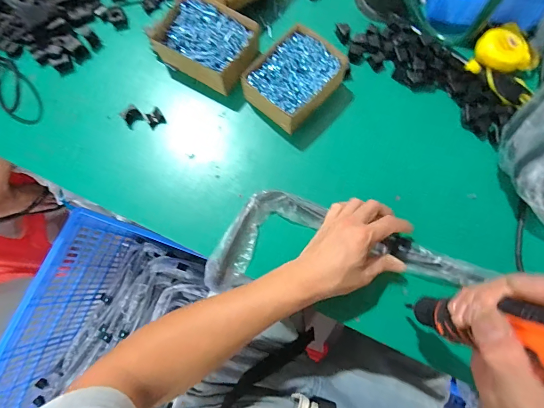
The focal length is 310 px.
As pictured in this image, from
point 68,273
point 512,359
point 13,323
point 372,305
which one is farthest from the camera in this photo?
point 68,273

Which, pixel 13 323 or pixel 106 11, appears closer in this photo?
pixel 106 11

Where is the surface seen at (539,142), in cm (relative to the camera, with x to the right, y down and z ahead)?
(32.1, -7.3, 37.4)

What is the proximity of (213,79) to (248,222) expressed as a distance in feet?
0.724

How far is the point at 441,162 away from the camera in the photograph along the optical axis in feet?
1.554

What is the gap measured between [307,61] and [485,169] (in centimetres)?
30.5

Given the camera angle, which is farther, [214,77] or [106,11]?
[106,11]

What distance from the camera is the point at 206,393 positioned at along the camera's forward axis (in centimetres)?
46.2

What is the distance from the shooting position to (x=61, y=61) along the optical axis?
1.631 feet

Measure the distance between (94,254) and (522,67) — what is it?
1.086 m

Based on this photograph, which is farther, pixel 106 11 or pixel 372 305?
pixel 106 11

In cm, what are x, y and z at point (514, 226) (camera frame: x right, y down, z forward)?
(33.2, 3.2, 42.6)

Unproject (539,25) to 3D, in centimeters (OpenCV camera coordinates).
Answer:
(41.0, -27.3, 47.6)

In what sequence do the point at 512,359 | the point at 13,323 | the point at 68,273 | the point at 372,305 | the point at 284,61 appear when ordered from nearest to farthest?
1. the point at 512,359
2. the point at 372,305
3. the point at 284,61
4. the point at 13,323
5. the point at 68,273

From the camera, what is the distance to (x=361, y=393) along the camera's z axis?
48.2 cm

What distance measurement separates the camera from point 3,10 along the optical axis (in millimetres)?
504

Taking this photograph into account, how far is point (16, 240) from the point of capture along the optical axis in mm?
1124

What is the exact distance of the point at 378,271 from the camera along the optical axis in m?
0.377

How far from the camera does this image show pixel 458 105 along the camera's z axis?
0.469m

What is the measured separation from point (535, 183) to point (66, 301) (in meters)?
1.117

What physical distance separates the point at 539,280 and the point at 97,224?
96.0 cm

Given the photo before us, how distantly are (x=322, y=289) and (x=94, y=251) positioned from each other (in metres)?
0.833

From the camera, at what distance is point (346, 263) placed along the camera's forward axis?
14.07 inches
